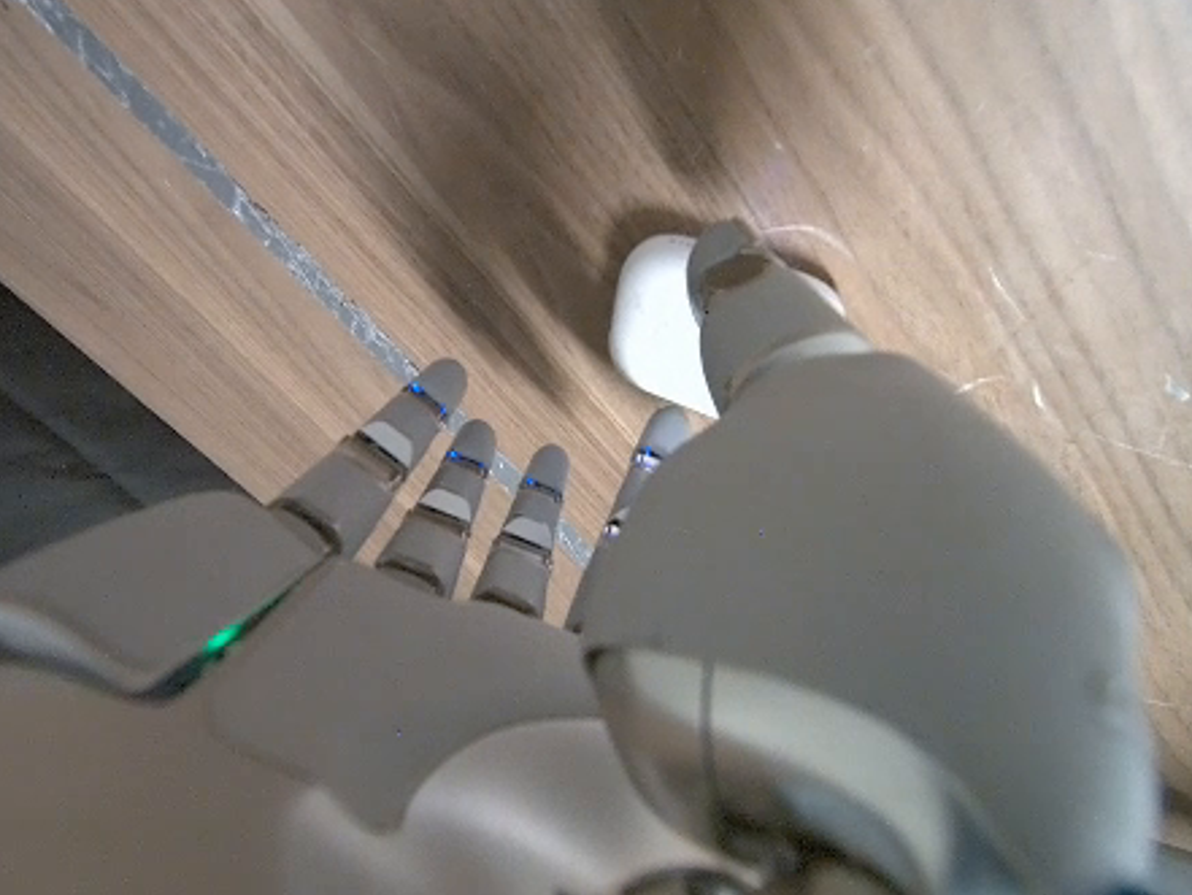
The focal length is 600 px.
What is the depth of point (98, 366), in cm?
41.1
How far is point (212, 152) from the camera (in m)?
0.22
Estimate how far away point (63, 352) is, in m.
0.40
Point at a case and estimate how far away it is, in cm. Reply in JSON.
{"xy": [655, 317], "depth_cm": 16.0}
